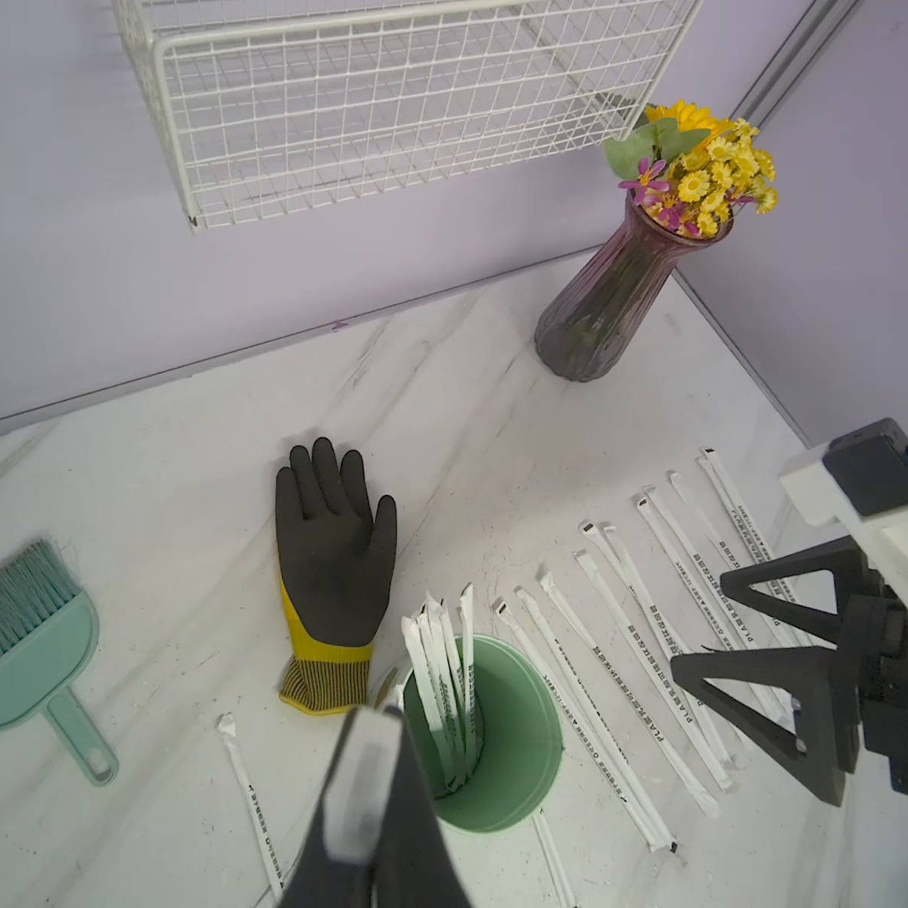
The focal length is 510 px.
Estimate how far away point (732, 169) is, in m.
0.41
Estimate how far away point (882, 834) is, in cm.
46.0
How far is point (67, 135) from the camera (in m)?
0.34
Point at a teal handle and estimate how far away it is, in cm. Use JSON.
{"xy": [66, 713], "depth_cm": 41.1}
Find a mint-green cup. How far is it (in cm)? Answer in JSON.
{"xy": [514, 770], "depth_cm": 35.5}
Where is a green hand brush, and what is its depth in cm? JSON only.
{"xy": [0, 651], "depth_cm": 41.9}
